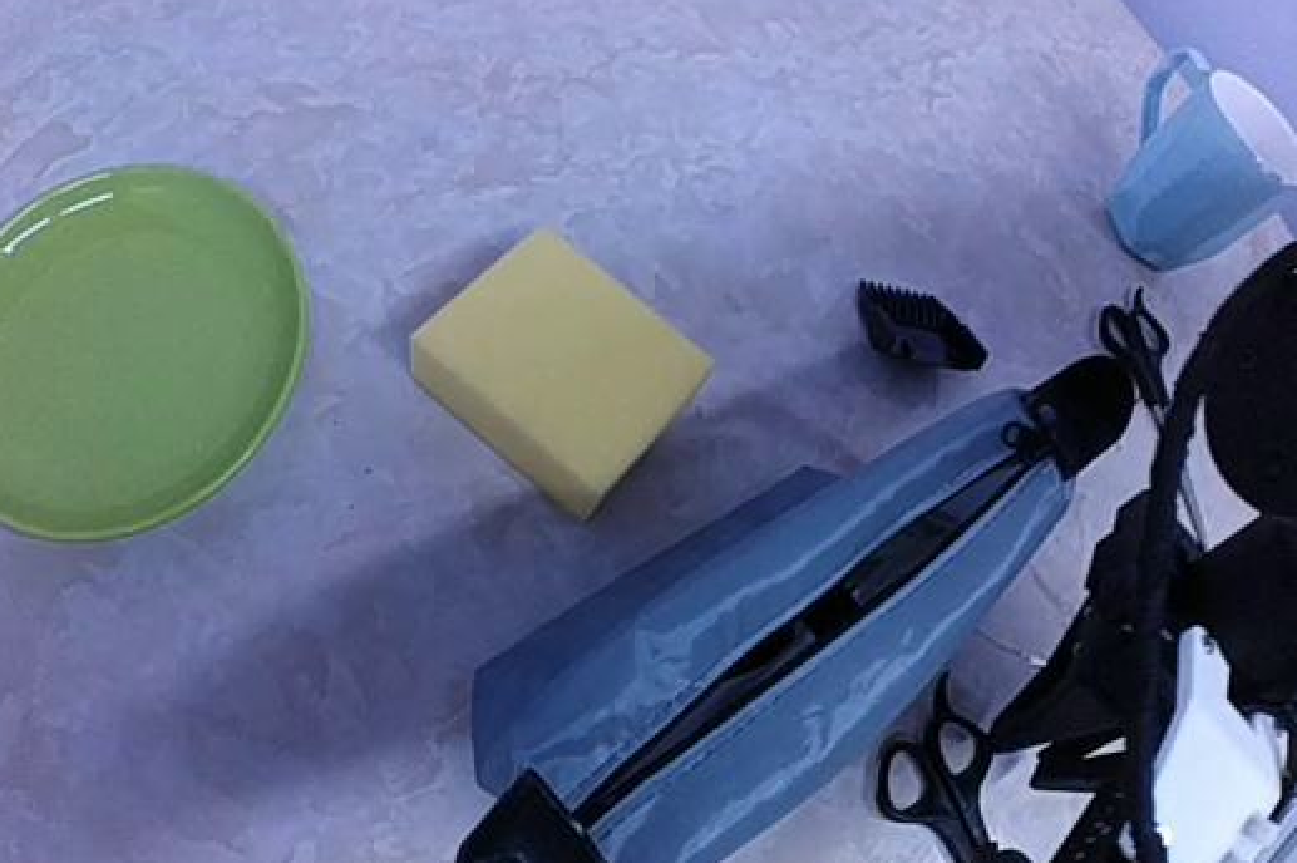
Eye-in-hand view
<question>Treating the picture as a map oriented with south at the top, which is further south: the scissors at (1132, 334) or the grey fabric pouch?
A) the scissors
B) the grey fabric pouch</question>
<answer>A</answer>
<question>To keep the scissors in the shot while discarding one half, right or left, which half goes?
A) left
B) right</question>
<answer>A</answer>
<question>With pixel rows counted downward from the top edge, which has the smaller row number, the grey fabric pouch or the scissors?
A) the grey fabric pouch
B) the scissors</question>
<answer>B</answer>
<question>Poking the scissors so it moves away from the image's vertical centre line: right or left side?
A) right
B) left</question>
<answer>B</answer>
